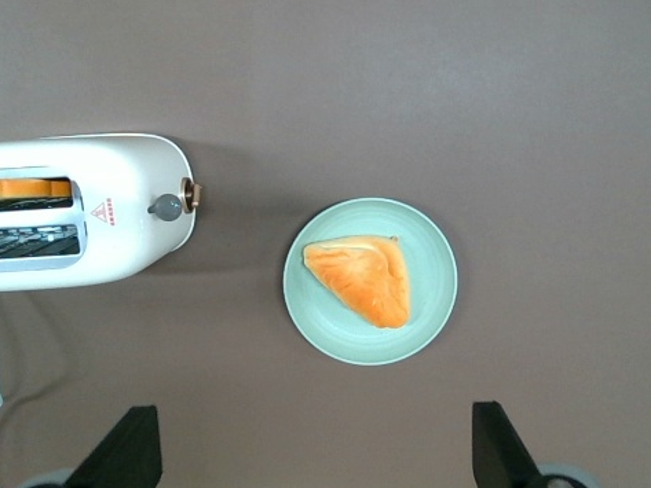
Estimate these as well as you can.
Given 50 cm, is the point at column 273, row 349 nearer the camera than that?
nope
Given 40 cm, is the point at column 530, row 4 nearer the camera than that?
nope
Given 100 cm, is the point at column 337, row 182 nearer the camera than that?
yep
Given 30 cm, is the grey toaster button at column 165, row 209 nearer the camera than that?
nope
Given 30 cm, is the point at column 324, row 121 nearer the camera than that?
nope
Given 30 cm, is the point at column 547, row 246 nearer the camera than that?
nope
